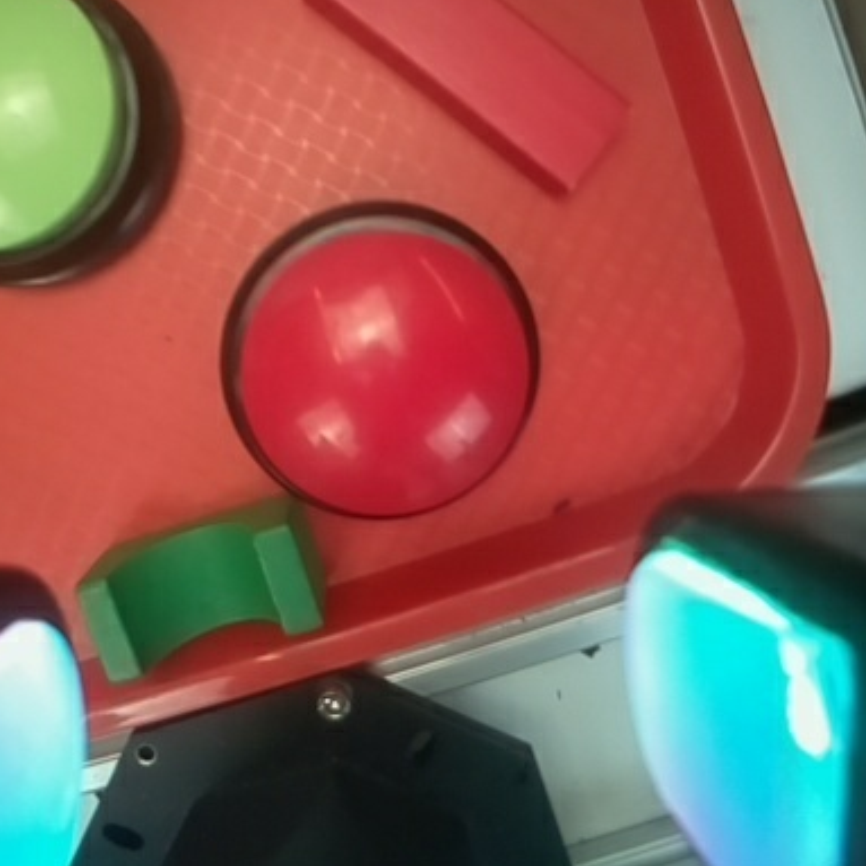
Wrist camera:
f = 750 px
From the camera's view, to catch the green block seen at <245, 566> before it topples sideways into the red button seen at <380, 356>, put the support on its left or right side?

Right

If the image's left-right axis were reversed, which side of the red button seen at <380, 356> would the green block seen at <245, 566> be on: right or left?

Right

